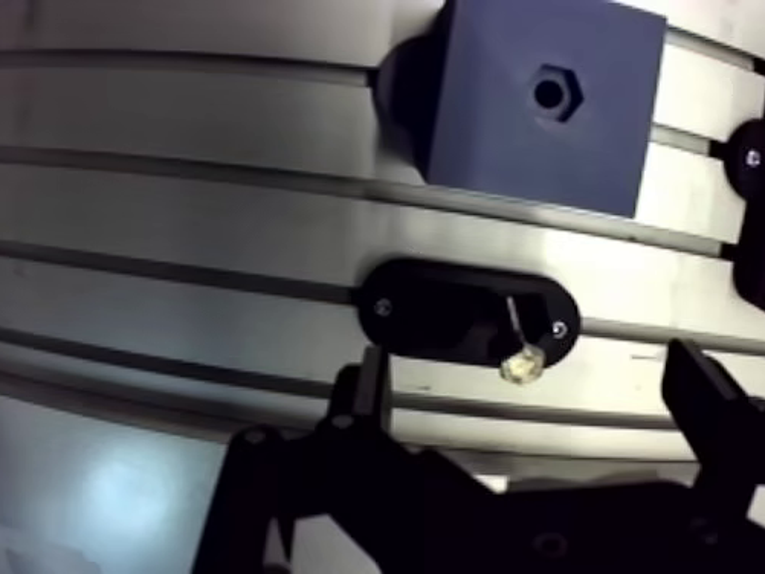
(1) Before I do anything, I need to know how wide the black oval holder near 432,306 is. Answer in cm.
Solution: Something like 4.5 cm.
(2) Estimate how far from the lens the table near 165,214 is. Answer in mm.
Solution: 254 mm from the camera.
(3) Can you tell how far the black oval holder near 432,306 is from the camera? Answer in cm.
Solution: About 26.4 cm.
